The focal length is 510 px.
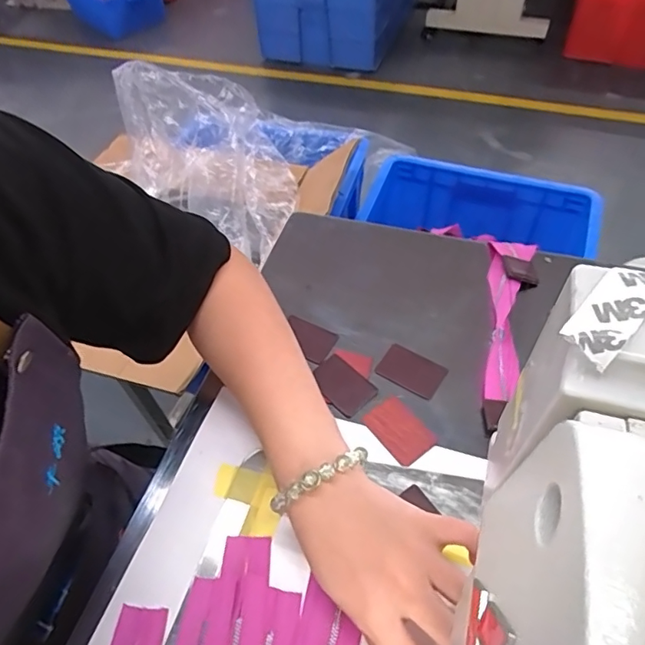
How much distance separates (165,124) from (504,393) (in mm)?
663

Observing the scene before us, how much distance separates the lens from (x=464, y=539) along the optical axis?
0.300 m

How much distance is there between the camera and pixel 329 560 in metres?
0.292

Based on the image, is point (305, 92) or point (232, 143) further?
point (305, 92)

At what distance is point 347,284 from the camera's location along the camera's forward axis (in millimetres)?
489

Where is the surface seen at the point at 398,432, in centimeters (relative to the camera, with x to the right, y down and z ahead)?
(5.9, 8.5, 39.1)

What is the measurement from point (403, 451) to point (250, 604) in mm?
147

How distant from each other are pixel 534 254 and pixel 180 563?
1.362 ft

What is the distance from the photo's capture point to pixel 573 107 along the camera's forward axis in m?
2.275

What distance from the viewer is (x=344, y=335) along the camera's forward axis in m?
0.451

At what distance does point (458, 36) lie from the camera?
252.4 cm

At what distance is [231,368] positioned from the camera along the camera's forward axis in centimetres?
35.9

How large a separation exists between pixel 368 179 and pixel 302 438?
0.813m

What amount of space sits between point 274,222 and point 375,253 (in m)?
0.251

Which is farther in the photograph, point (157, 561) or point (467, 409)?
point (467, 409)

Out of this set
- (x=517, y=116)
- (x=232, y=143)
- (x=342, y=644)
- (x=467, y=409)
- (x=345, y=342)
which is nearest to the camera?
(x=342, y=644)

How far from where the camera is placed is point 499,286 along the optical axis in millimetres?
471

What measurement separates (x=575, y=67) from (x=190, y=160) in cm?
238.7

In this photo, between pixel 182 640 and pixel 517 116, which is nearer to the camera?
pixel 182 640

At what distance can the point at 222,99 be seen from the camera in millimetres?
861

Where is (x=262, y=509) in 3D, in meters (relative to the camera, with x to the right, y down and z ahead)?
(-0.042, 0.133, 0.362)

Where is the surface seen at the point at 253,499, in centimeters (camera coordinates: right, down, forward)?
(-5.0, 12.8, 36.7)

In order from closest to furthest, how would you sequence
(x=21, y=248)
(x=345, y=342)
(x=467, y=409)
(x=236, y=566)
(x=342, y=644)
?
(x=21, y=248) → (x=342, y=644) → (x=236, y=566) → (x=467, y=409) → (x=345, y=342)
